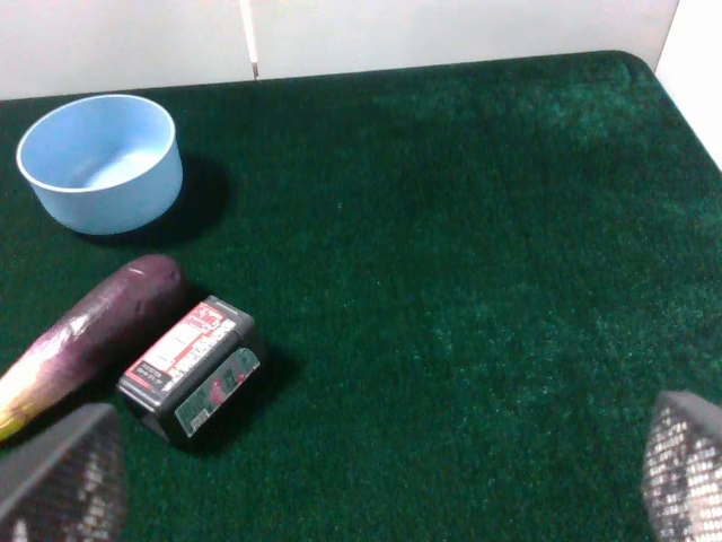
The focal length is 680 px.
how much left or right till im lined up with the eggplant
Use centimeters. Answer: 17 left
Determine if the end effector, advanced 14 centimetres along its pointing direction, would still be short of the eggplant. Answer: yes
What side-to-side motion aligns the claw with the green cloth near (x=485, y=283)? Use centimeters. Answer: 9 right
